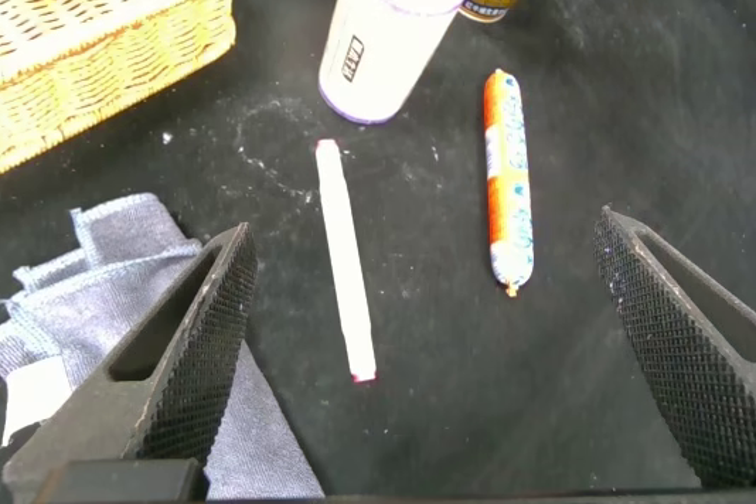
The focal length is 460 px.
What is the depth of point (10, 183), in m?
0.242
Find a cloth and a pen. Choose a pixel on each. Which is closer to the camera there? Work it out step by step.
Cloth: pixel (99, 278), depth ≈ 20.9 cm
Pen: pixel (344, 256), depth ≈ 27.9 cm
Comparison: 20.9 < 27.9
Closer: cloth
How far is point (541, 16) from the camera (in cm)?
41.7
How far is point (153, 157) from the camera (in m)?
0.270
